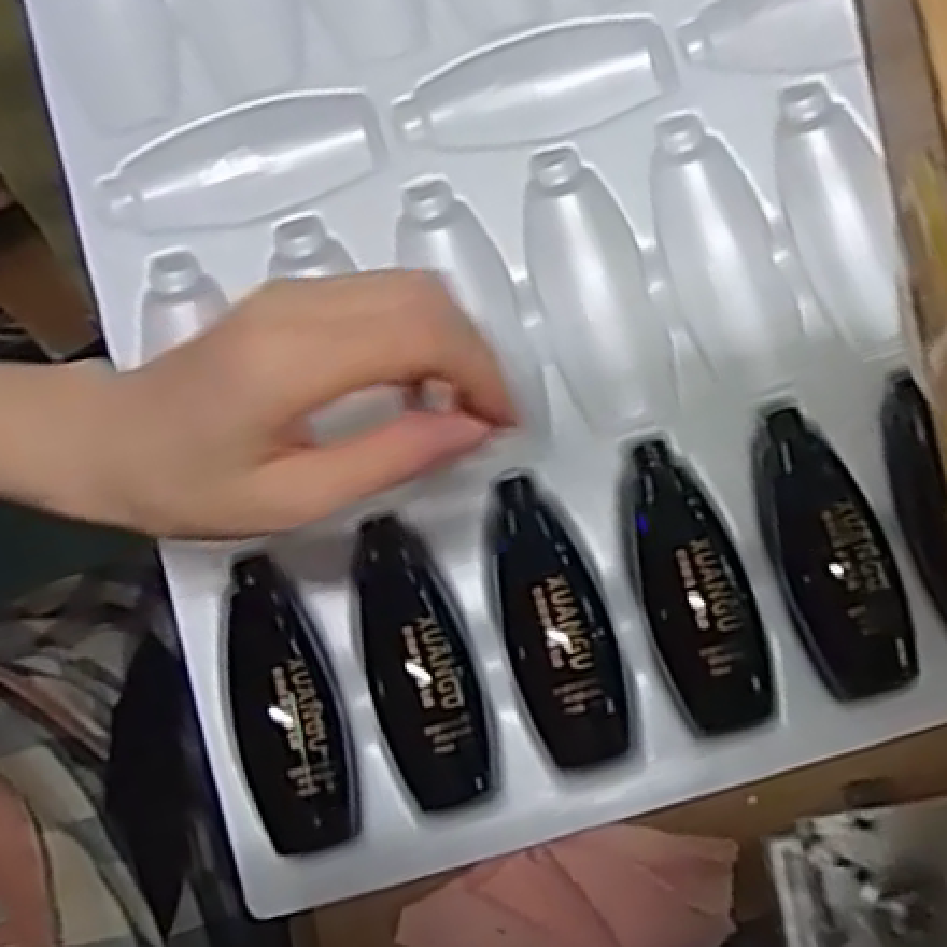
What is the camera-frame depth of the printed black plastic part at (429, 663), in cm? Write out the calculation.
Edges: (368, 519), (463, 805)
Physical size parallel to the image plane ≈ 10.4 cm
Size in the image = √((463 - 368)² + (805 - 519)²) = 301 px
Focal length ≈ 1210 px
Distance from the camera = focal length × physical size / size in the image = 1210 × 10.4 / 301 = 41.8 cm
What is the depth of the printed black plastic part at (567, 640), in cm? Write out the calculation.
Edges: (504, 478), (600, 764)
Physical size parallel to the image plane ≈ 10.4 cm
Size in the image = √((600 - 504)² + (764 - 478)²) = 302 px
Distance from the camera = focal length × physical size / size in the image = 1210 × 10.4 / 302 = 41.7 cm
